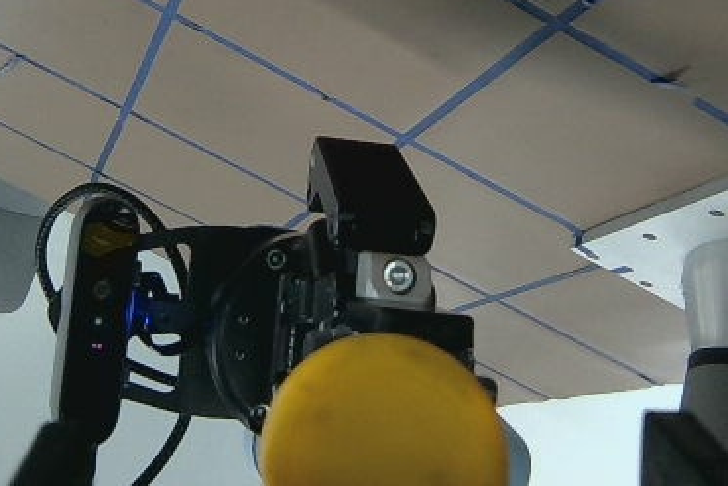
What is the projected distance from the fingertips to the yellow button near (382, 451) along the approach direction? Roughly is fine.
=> ~0.08 metres.
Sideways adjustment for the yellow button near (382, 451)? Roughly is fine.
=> 0.01 metres right.
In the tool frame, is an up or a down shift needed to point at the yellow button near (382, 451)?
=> Down.
